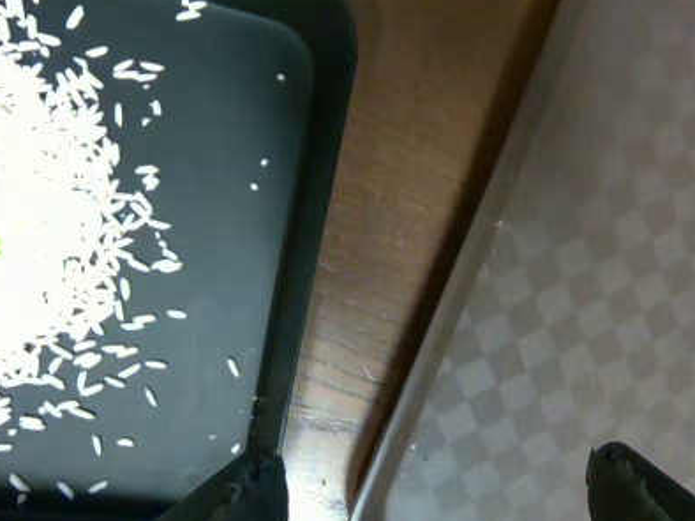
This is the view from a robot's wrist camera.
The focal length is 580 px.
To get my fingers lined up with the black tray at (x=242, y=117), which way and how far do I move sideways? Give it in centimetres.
Left by 5.8 centimeters.
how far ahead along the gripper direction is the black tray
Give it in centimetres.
Approximately 10.9 centimeters.
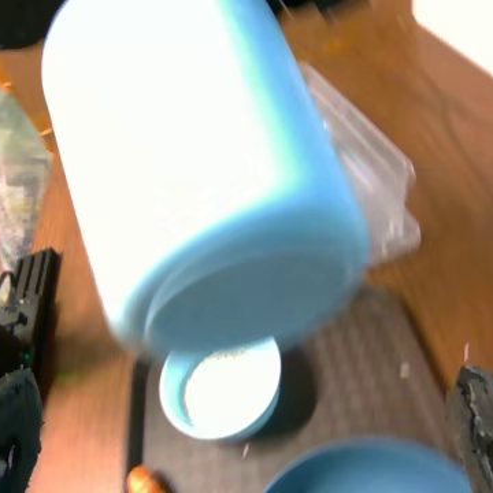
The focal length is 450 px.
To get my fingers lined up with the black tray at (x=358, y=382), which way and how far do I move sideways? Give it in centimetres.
Right by 11.4 centimeters.
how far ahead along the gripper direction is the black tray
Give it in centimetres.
Approximately 26.1 centimeters.
